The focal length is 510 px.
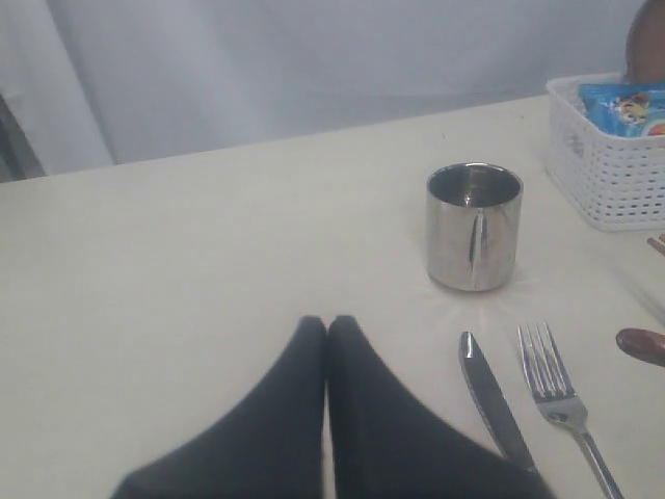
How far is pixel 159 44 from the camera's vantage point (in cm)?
69.3

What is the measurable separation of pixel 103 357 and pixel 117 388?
0.038 meters

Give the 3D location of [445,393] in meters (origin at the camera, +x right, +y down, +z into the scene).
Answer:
(0.072, 0.105, 0.324)

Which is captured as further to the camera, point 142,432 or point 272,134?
point 272,134

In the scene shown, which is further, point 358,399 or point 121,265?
point 121,265

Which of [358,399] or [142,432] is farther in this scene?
[142,432]

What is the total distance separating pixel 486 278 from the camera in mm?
381

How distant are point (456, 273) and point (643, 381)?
133 millimetres

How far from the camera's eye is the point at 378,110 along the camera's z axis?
2.557 feet

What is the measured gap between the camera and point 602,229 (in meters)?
0.439

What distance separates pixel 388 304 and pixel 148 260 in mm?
239

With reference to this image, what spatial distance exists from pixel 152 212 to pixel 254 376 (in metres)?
0.279

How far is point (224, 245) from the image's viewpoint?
492 millimetres

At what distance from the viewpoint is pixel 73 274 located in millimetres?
485

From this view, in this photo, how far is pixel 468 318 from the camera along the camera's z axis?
374 mm

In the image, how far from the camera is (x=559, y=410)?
0.986 ft

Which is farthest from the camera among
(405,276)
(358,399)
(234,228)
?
(234,228)

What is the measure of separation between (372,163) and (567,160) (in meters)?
0.210

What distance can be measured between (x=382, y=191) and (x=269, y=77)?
302 mm

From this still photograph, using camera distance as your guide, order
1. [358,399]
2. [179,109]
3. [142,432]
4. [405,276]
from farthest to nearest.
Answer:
[179,109] → [405,276] → [142,432] → [358,399]

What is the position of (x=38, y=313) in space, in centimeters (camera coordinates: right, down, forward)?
(-25.0, 7.5, 44.3)

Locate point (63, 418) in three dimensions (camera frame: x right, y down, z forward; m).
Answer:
(-0.180, 0.130, 0.349)

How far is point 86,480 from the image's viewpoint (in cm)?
30.9
